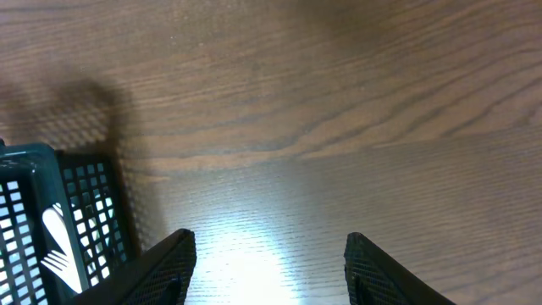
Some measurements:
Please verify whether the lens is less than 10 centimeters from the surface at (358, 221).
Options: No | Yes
No
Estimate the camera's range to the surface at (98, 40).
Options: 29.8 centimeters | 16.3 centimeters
29.8 centimeters
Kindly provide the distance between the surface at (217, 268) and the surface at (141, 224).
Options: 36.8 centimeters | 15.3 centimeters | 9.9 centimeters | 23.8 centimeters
9.9 centimeters
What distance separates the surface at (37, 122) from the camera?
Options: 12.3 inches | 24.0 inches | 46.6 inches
12.3 inches
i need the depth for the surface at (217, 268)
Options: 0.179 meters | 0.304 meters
0.304 meters
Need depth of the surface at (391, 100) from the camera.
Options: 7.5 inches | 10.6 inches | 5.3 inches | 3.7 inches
10.6 inches
